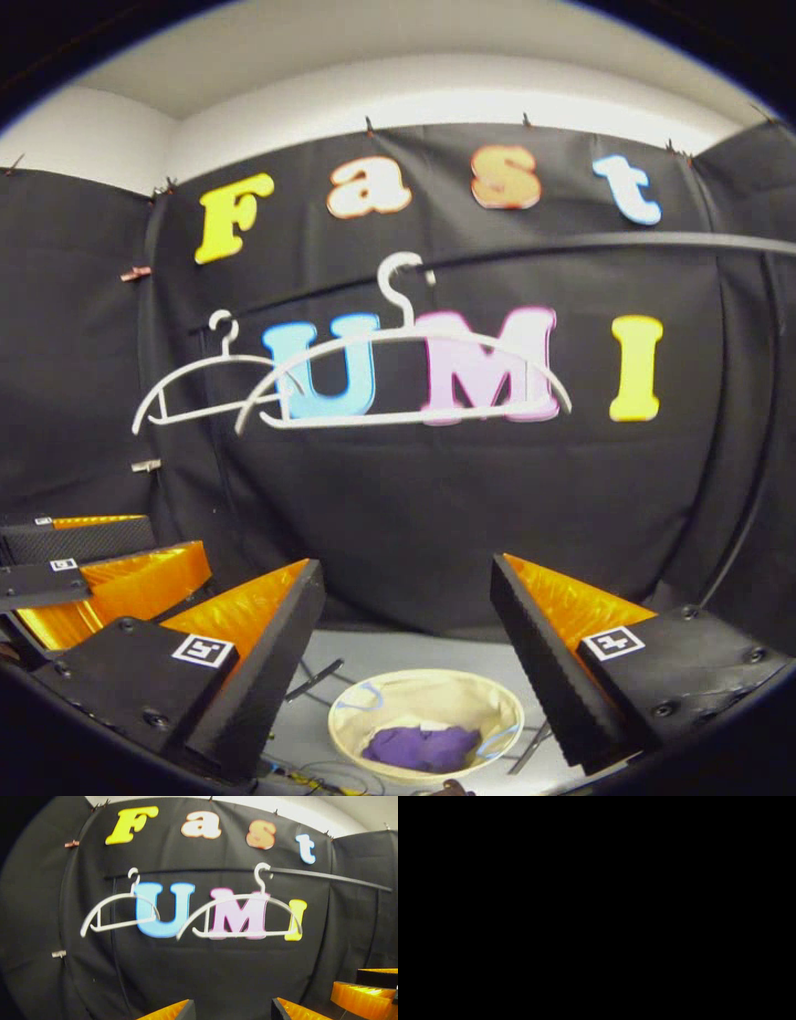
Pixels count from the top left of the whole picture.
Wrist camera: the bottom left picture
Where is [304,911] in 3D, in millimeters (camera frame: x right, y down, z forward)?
(684, 6, 901)

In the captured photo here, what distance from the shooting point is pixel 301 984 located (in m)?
0.892

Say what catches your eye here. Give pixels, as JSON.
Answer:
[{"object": "black rail", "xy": [314, 875]}]

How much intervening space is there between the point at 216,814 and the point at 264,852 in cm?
41.5

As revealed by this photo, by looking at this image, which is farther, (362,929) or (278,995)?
(278,995)

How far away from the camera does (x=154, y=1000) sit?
0.810 metres

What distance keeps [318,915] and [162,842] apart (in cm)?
113.2

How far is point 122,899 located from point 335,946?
1.452 meters

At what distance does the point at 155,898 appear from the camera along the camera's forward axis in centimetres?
82.4

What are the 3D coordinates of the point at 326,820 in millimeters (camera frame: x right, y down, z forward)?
(1059, -980, 920)

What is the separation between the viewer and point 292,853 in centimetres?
88.6

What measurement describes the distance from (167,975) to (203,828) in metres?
0.972

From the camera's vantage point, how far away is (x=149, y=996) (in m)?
0.810

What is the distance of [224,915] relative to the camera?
86.2 centimetres

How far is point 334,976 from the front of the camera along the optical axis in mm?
764

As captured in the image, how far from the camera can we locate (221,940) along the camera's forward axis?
2.817ft

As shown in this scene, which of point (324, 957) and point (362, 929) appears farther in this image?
point (324, 957)
